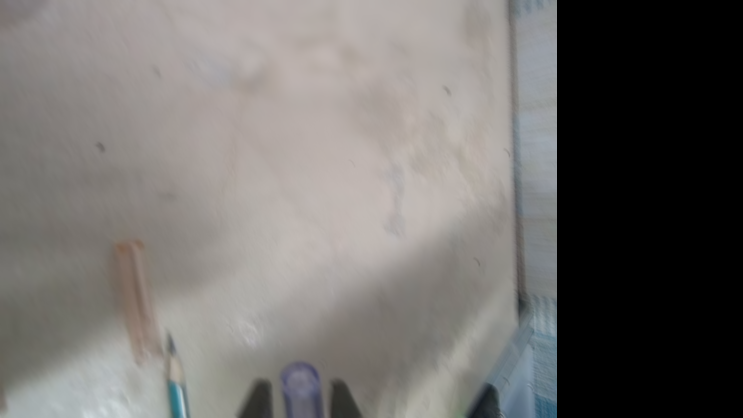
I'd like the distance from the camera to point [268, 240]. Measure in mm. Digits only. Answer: 169
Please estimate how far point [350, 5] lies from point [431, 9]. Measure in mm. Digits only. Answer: 123
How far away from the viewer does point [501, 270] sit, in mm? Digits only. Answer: 392
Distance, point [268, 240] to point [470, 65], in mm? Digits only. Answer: 320
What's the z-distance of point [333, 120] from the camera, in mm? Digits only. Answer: 203
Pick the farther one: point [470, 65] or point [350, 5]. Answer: point [470, 65]
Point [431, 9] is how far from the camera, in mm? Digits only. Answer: 281
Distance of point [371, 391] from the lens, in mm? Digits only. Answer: 223
